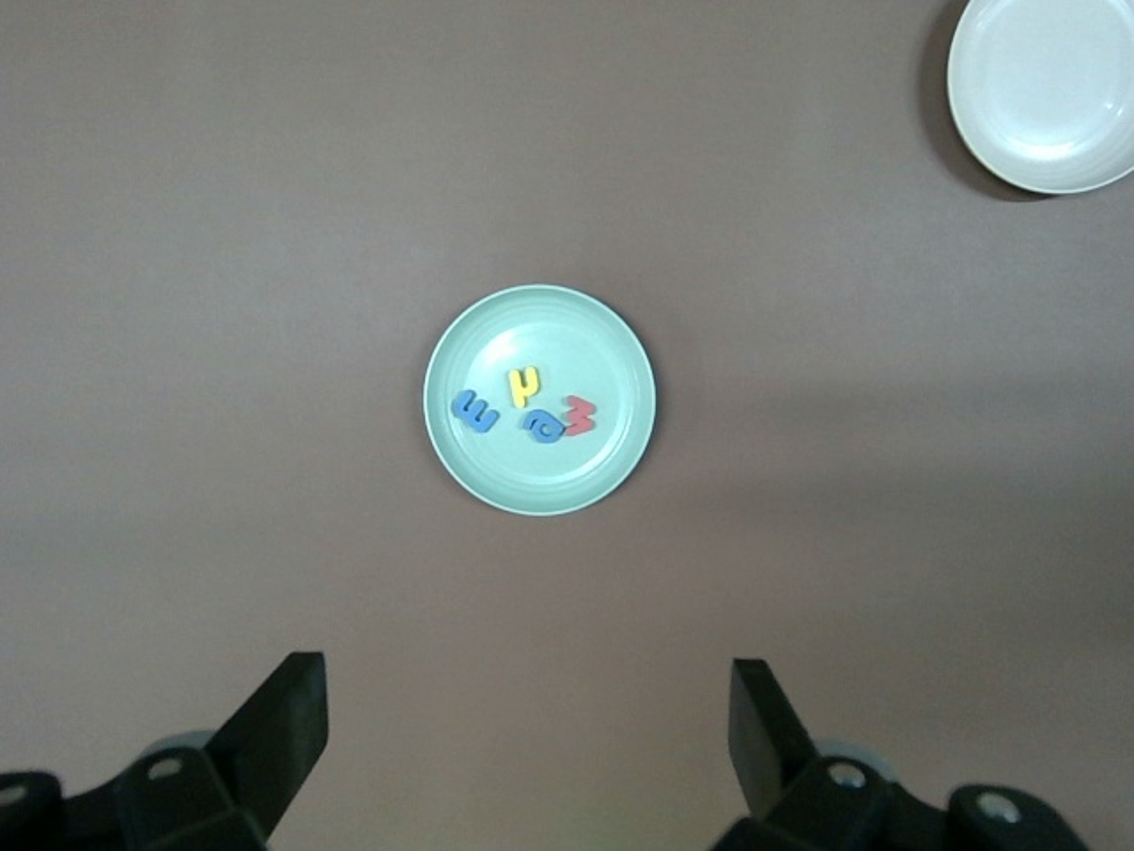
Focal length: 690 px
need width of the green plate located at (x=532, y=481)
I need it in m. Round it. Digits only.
0.20

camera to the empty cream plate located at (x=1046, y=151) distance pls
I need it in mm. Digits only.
575

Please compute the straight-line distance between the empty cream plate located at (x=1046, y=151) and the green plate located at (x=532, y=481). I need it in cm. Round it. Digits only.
52

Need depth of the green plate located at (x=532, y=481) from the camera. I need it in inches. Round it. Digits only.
24

